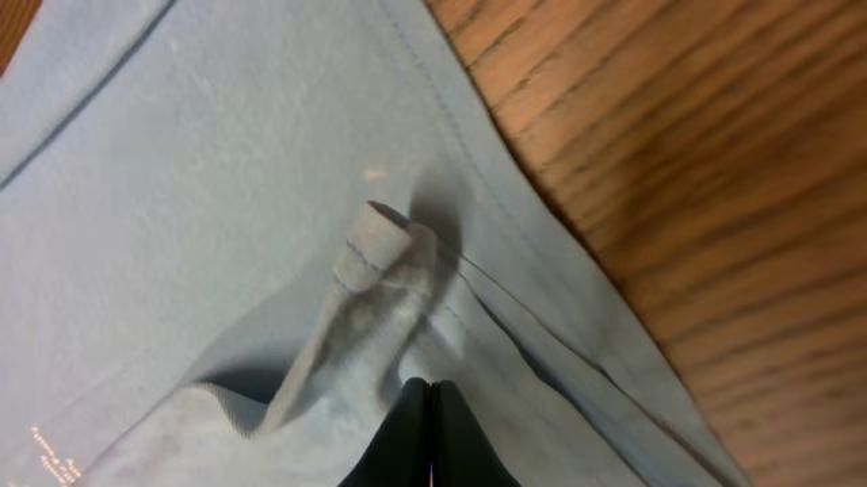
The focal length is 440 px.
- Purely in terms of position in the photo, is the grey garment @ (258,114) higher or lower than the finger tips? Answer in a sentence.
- The grey garment @ (258,114) is higher in the photo.
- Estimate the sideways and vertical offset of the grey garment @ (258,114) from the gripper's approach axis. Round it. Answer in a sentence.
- Go 2 inches left and 2 inches up.
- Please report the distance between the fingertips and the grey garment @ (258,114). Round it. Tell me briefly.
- About 4 inches.
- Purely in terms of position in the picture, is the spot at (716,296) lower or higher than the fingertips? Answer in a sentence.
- The spot at (716,296) is higher in the picture.
